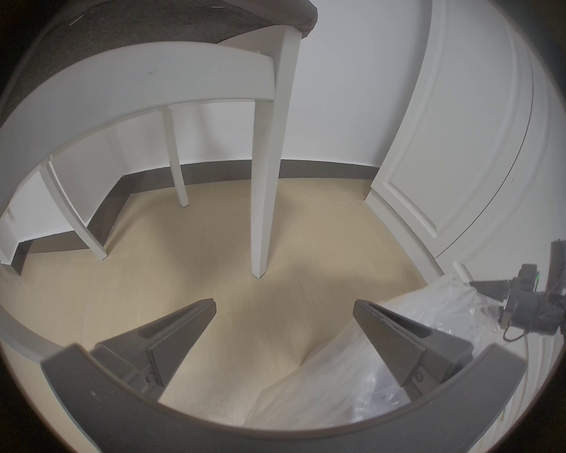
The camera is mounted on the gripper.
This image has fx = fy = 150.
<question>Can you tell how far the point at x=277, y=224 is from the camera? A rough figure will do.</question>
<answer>492 mm</answer>
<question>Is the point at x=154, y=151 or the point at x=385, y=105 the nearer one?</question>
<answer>the point at x=154, y=151</answer>
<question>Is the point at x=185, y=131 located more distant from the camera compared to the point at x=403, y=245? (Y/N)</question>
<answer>N</answer>
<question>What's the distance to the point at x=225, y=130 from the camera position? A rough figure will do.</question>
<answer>468 mm</answer>
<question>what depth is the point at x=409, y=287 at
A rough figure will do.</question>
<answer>391 mm</answer>
